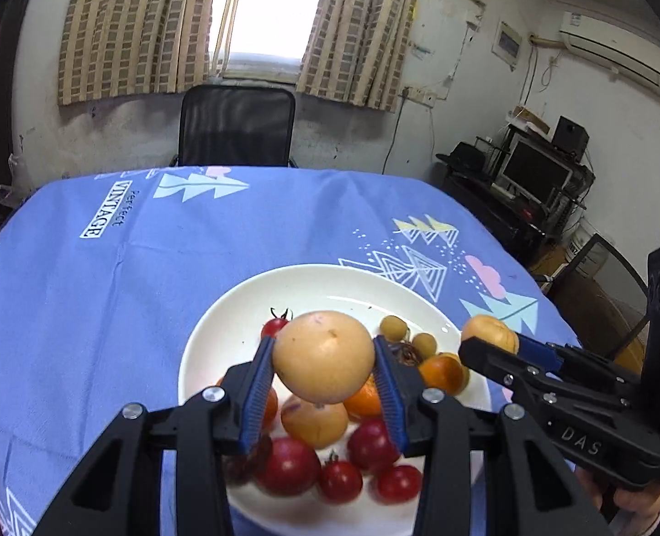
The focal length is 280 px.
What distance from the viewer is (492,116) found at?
1360mm

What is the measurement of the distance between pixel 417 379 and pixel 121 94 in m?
1.313

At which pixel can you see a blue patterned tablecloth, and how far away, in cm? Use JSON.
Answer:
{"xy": [149, 272], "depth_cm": 26.3}

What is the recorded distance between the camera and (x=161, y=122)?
91.9 centimetres

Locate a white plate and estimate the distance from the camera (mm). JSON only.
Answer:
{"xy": [240, 309], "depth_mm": 234}

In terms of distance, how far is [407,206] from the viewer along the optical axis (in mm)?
508

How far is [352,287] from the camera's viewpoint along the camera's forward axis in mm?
293

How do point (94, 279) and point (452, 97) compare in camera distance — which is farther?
point (452, 97)

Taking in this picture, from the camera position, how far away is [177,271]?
0.909ft

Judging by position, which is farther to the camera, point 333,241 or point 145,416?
point 333,241

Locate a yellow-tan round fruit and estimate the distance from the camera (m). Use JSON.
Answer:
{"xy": [324, 355], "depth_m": 0.097}

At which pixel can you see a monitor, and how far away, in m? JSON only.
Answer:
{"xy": [537, 172], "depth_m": 1.231}

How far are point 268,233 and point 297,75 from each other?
1023mm

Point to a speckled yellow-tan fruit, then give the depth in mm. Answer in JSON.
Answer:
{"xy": [489, 330], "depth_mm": 146}

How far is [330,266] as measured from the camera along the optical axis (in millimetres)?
290

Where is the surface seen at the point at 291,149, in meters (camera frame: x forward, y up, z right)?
(1.257, 0.572, -0.184)

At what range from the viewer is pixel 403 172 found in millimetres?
1492

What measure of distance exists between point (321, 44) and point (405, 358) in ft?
3.860

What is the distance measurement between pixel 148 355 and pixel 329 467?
6.76 inches

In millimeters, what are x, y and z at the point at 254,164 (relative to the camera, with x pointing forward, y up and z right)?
(989, 394, -284)

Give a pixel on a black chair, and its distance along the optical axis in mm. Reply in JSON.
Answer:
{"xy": [237, 126], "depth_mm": 895}

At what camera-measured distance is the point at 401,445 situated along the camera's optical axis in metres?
0.067

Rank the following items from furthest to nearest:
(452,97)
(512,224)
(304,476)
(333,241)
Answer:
(452,97), (512,224), (333,241), (304,476)
